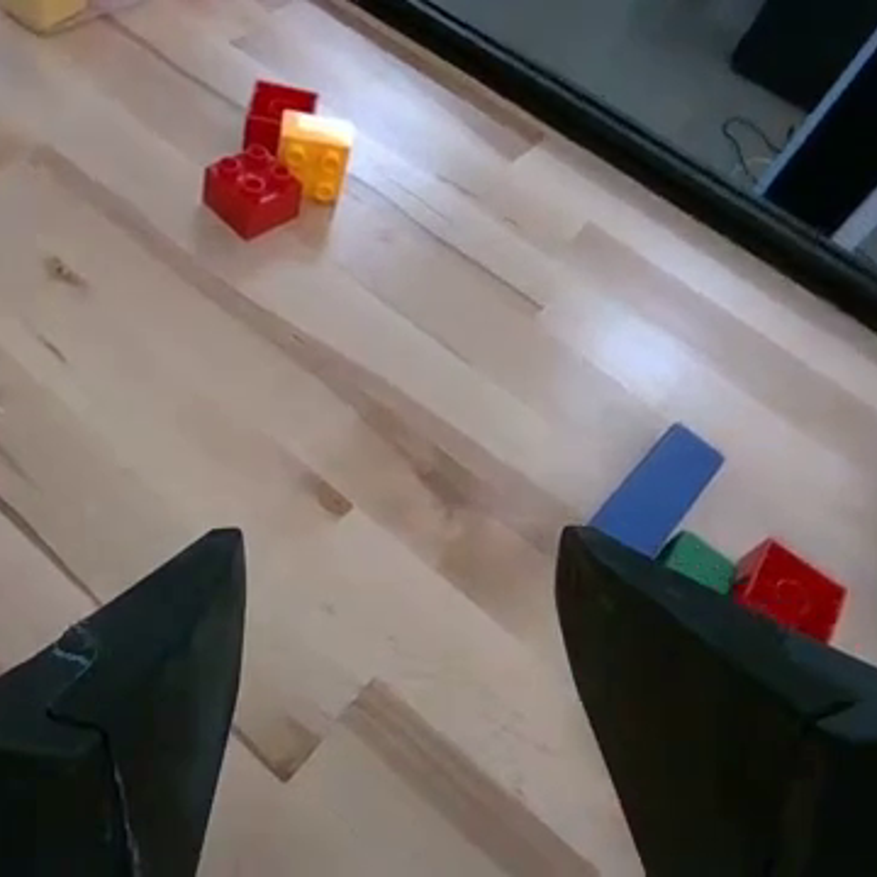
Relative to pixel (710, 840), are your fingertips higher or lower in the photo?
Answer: Higher.
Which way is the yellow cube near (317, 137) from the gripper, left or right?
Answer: Left.
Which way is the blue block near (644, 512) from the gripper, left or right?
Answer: Right.
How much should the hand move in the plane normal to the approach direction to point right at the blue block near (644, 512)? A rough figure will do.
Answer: 10 cm to the right / 8 cm down.
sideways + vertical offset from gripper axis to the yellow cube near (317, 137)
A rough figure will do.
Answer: 2 cm to the left / 5 cm up.
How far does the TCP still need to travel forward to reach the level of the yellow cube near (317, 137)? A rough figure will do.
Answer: 28 cm.
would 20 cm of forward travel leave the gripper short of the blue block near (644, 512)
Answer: No.
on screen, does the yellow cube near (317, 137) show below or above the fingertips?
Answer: Above.
